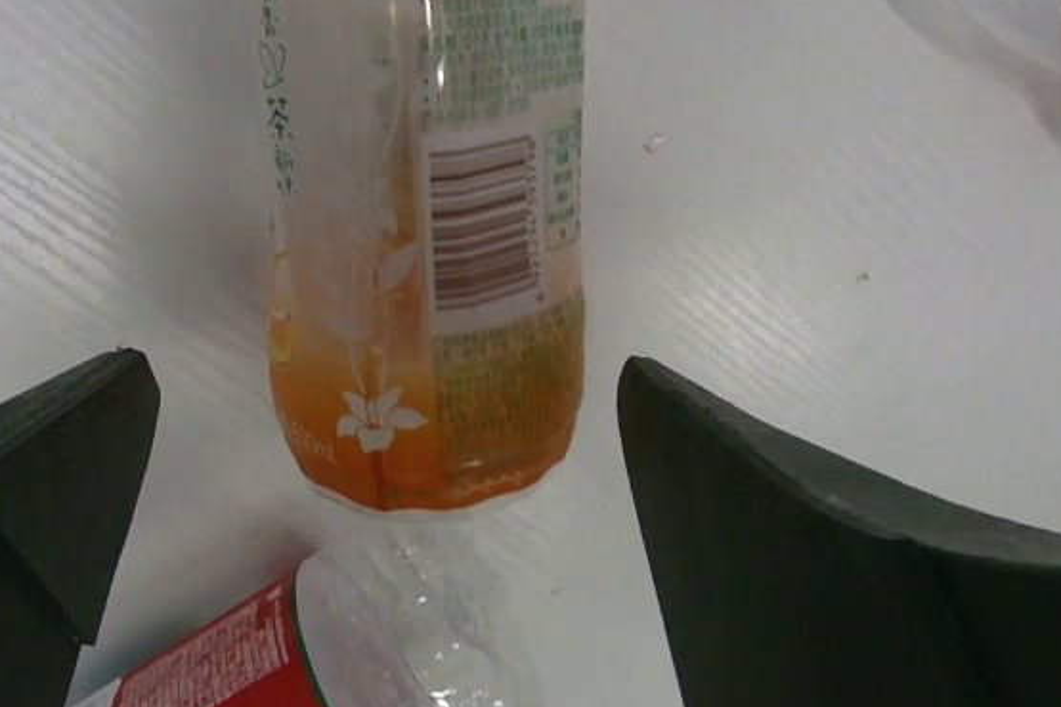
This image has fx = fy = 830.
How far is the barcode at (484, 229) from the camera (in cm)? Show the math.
Actual size ≈ 2.7 cm
Edge pixels: (481, 145), (487, 304)
Size in the image = sqrt((487 - 481)^2 + (304 - 145)^2) = 159 px
Distance from the camera = focal length * actual size / size in the image = 830 * 2.7 / 159 = 14.1 cm
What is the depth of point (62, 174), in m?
0.184
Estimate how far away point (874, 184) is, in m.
0.216
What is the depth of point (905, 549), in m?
0.065
